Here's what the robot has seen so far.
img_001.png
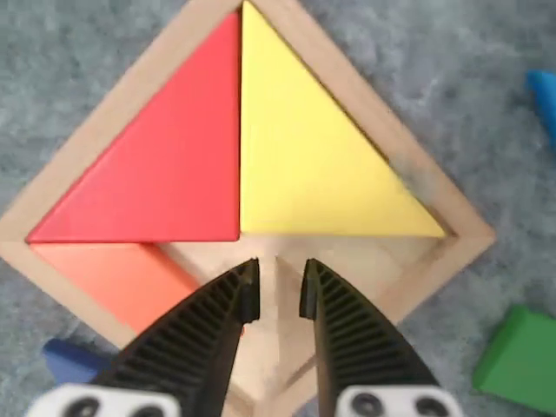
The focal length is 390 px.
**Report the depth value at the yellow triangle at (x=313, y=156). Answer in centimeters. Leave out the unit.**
13.0

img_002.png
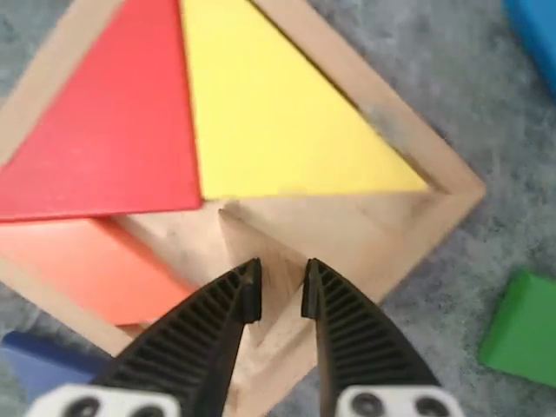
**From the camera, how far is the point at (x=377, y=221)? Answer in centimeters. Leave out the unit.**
12.7

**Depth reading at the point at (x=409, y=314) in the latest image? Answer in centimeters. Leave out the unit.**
13.8

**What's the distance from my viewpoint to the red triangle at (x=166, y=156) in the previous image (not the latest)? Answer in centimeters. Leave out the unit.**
12.8

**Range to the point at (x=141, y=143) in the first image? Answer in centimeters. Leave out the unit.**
12.7

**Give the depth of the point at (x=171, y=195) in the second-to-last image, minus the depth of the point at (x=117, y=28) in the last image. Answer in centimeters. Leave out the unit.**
2.1

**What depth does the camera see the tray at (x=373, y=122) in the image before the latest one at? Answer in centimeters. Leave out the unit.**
12.8

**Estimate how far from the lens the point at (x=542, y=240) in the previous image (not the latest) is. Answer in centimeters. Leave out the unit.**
14.6

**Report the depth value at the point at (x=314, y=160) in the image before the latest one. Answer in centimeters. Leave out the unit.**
13.0

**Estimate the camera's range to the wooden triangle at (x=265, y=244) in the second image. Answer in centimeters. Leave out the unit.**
12.8

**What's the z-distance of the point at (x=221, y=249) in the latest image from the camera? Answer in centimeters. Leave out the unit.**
13.1

